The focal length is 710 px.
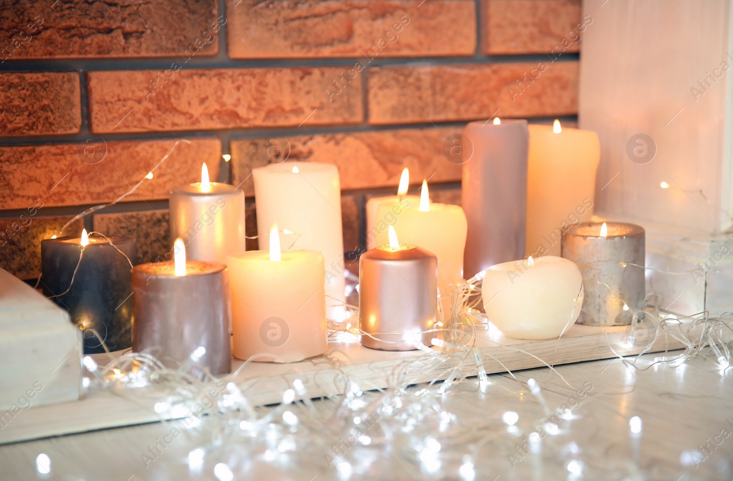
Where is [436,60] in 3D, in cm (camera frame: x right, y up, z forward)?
(11, 28, 110)

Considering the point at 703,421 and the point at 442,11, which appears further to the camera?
the point at 442,11

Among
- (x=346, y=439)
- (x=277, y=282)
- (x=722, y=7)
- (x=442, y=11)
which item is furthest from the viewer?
(x=442, y=11)

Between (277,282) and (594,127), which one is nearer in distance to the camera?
(277,282)

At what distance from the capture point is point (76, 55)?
901 mm

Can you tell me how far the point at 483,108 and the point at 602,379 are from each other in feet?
1.71

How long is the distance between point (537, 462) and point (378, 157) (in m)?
0.61

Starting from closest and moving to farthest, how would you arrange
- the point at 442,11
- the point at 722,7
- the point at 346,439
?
the point at 346,439 → the point at 722,7 → the point at 442,11

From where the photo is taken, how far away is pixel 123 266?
0.79m

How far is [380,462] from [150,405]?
231 millimetres

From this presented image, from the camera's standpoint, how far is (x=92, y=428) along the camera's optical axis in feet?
2.13

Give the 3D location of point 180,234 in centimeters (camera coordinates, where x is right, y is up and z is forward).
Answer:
(-21, 1, 81)

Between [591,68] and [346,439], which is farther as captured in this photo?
[591,68]

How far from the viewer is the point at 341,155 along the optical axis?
1063 mm

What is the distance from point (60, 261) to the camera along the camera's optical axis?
765 mm

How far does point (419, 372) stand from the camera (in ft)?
2.42

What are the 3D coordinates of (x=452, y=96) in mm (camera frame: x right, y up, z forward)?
(134, 225, 1109)

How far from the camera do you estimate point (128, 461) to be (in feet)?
1.94

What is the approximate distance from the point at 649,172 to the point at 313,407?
654 mm

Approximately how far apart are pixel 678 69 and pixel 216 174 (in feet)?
2.16

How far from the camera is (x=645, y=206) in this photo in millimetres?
1055

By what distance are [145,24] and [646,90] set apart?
708 millimetres

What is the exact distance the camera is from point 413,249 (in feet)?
2.58
